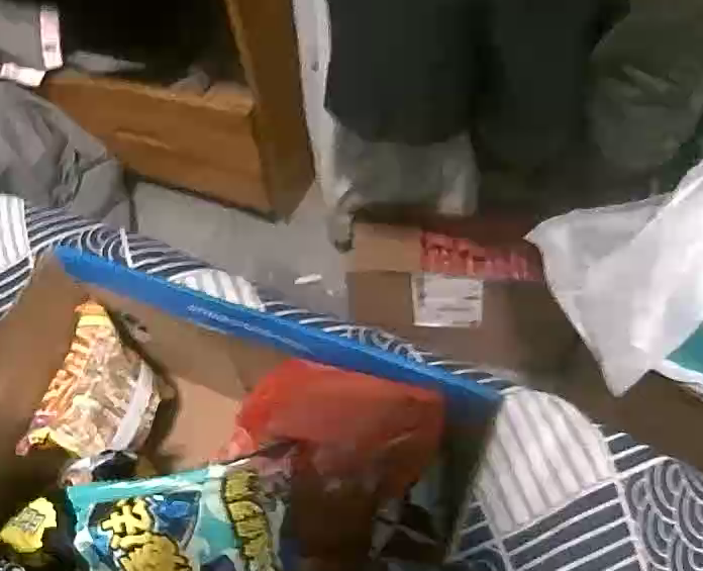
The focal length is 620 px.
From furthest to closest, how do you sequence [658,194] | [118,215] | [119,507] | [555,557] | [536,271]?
[118,215]
[536,271]
[658,194]
[555,557]
[119,507]

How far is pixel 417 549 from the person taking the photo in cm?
22.8

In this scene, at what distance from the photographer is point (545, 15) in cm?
40.1

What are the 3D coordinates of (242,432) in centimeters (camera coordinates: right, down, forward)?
(-4.7, 6.4, 26.6)

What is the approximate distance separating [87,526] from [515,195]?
669 millimetres

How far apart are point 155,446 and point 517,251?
53.0cm

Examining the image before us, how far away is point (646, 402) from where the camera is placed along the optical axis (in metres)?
0.449

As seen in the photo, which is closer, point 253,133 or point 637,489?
point 637,489

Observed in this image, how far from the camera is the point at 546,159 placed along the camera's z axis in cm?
47.2

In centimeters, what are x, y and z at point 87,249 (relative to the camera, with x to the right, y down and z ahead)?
(-18.0, -3.0, 40.6)

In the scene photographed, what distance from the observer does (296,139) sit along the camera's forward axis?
805mm

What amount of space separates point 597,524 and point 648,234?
19.4 centimetres

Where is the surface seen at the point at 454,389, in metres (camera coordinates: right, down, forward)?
(0.040, 0.038, 0.235)

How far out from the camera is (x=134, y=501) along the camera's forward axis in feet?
0.687

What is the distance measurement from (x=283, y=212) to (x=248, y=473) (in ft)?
2.212

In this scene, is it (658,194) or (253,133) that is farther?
(253,133)

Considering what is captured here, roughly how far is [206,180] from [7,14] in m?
0.390

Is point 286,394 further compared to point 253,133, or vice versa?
point 253,133

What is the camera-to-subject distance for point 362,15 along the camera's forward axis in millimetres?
432

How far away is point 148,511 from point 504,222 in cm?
63.6

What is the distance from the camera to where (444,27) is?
41.9 centimetres

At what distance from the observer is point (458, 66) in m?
0.444

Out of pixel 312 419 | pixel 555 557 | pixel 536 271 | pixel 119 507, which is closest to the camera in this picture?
pixel 119 507
